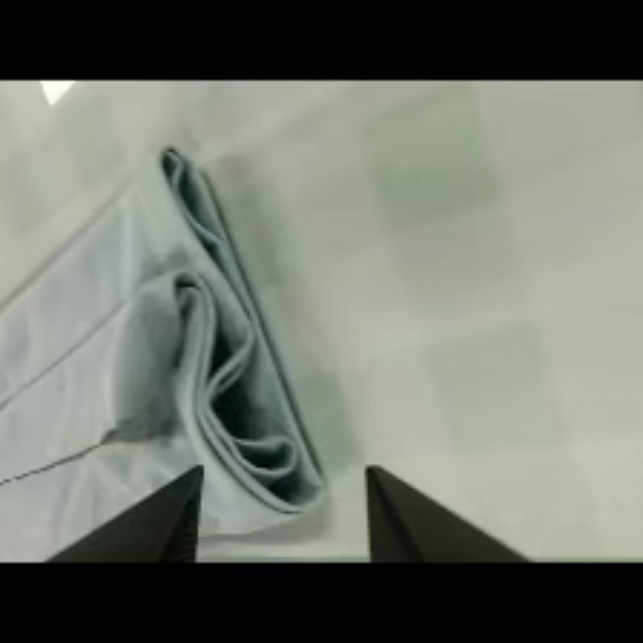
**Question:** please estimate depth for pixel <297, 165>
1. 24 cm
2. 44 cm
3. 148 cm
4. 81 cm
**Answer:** 1. 24 cm

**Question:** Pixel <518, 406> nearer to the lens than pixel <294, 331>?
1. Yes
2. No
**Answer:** 1. Yes

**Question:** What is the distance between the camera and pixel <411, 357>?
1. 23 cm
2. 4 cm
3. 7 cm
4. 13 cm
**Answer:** 1. 23 cm

